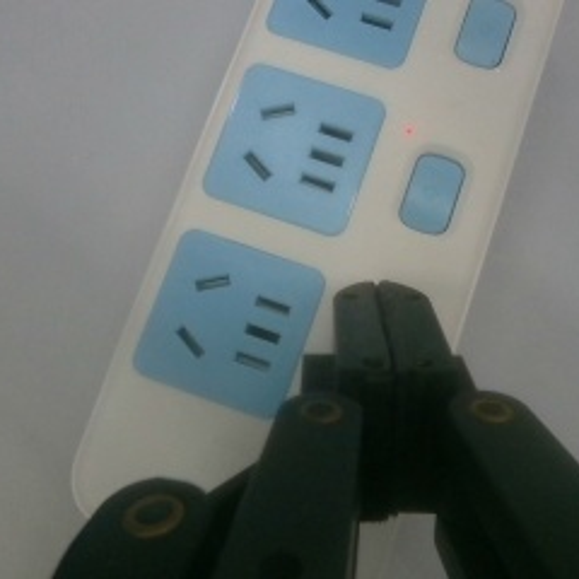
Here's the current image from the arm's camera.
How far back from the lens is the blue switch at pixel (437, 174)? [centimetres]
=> 11.8 centimetres.
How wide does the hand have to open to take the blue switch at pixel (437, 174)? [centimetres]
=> 1.1 centimetres.
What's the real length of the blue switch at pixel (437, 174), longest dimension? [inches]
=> 0.7 inches.
